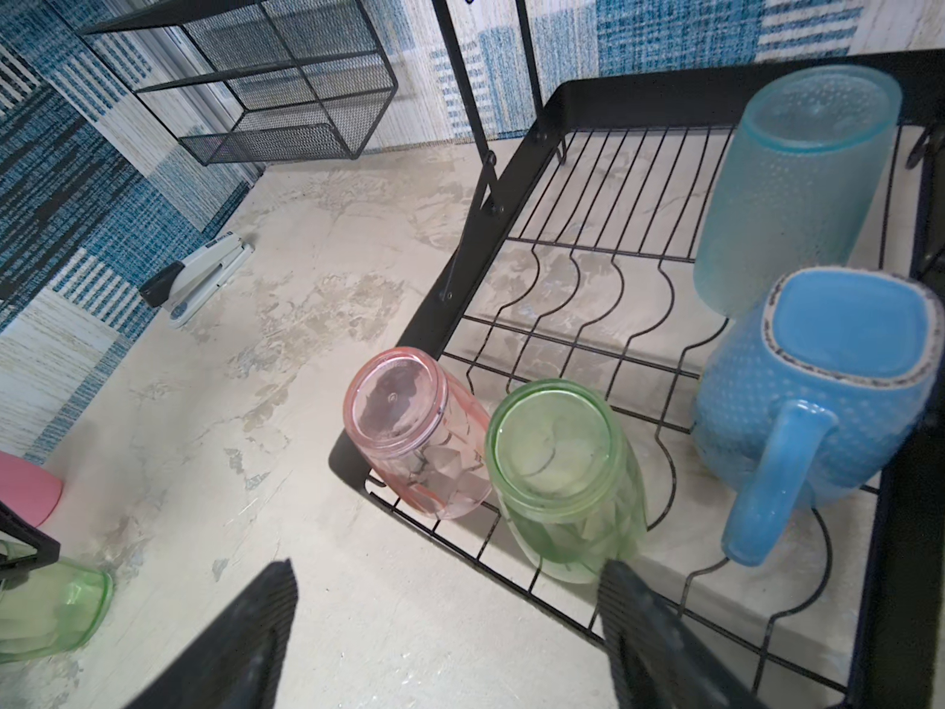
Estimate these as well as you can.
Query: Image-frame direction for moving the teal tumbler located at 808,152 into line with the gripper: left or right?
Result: left
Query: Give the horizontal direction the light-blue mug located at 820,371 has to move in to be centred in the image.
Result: left
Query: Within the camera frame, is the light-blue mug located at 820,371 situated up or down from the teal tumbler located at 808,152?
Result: down
